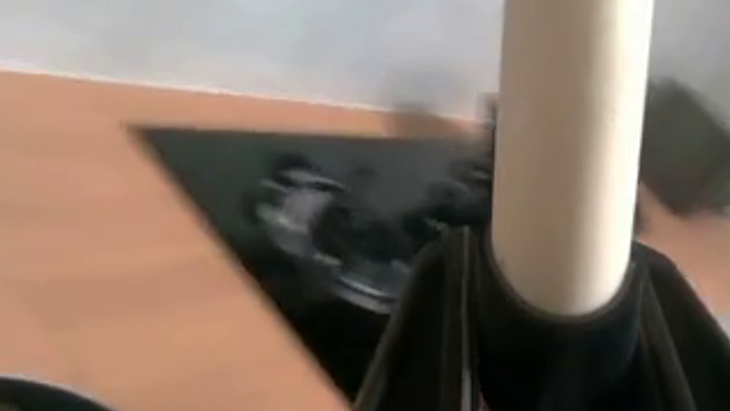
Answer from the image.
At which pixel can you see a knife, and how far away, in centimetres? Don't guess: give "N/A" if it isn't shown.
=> N/A
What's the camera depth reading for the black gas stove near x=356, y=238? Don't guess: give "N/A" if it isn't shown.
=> 84.5 centimeters.
